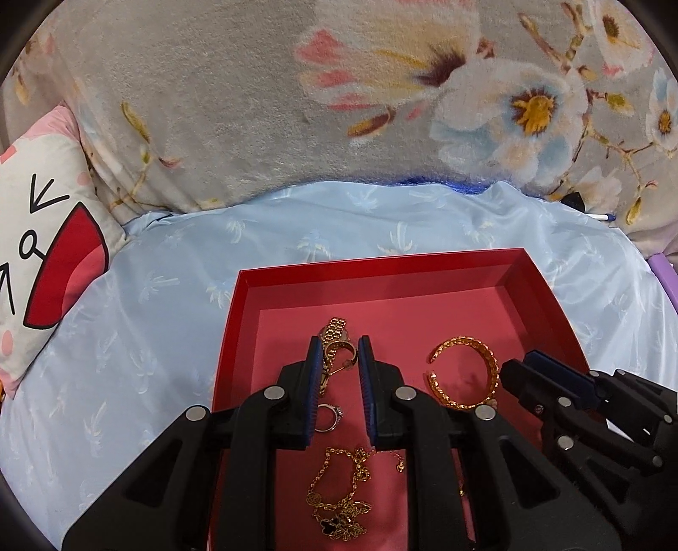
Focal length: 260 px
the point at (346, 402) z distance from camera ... 6.4 inches.
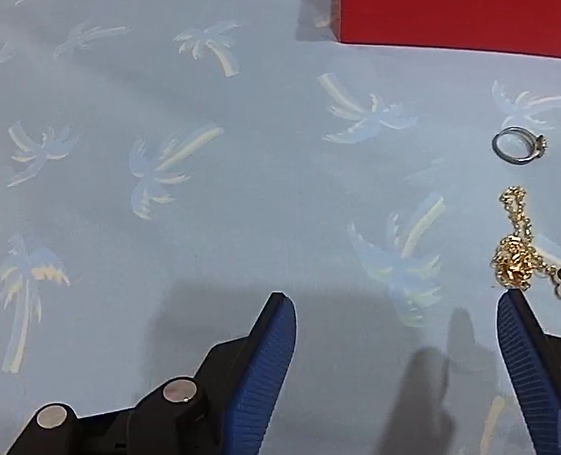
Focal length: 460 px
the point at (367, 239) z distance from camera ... 6.6 inches.
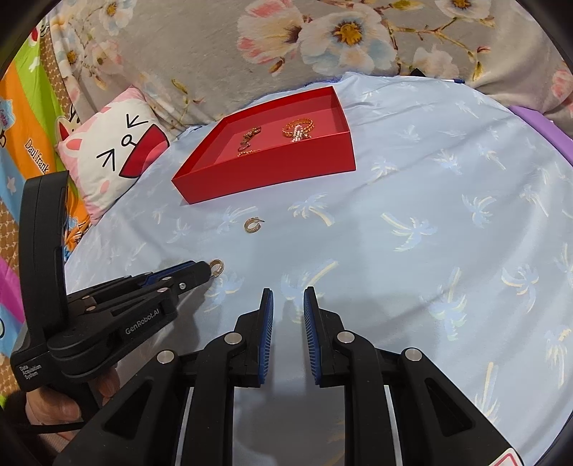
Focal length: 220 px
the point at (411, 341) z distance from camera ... 4.4 inches.
